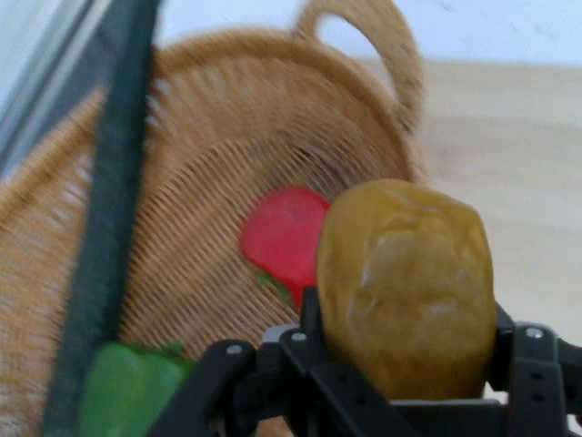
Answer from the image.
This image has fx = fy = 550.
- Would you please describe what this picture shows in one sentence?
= A black gripper holds a yellow-brown, potato-like object over a wicker basket with a red item and a green item in it, and a long dark green object stretches across the left side.
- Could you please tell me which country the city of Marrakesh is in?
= Morocco
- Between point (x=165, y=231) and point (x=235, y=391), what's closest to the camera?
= point (x=235, y=391)
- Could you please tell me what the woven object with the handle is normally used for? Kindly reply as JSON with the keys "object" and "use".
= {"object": "basket", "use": "holding and carrying things"}
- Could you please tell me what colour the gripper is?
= The gripper is mostly black.
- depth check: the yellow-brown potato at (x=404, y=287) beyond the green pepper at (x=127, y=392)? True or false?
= false
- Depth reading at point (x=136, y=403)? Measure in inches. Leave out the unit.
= 12.8
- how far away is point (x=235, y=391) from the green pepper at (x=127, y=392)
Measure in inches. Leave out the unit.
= 9.1
